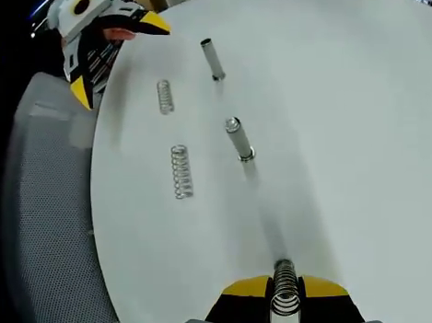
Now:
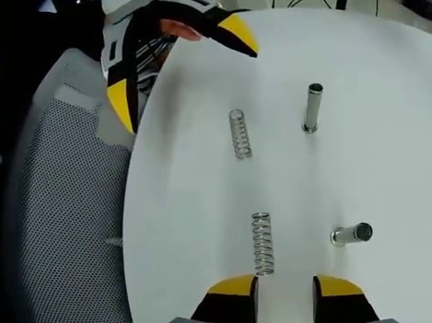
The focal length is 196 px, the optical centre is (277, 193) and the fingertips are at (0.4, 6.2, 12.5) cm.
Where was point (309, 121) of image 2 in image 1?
[216, 71]
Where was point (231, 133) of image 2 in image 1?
[158, 97]
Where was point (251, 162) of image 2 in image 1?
[173, 114]
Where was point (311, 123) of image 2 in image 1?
[218, 72]
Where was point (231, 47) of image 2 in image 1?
[153, 33]
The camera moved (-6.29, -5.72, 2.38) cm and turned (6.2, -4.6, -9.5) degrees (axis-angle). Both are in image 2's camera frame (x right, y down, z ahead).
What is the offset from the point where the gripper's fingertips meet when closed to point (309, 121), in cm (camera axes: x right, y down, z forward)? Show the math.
In image 1: (216, 71)
Lens distortion: too large to triangulate
Depth by eye ≈ 17.6 cm
Right of the camera ≈ 3.1 cm
Down from the camera ≈ -6.8 cm
Offset = (right, down, depth) - fingertips = (3.1, -6.8, 17.6) - (0.4, 6.2, 12.5) = (2.7, -13.0, 5.1) cm
Between the fingers? no
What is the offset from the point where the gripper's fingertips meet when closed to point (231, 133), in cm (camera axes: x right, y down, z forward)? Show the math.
In image 1: (158, 97)
Lens distortion: too large to triangulate
Depth by eye ≈ 19.1 cm
Right of the camera ≈ -4.7 cm
Down from the camera ≈ -6.1 cm
Offset = (right, down, depth) - fingertips = (-4.7, -6.1, 19.1) - (0.4, 6.2, 12.5) = (-5.1, -12.3, 6.6) cm
Between the fingers? no
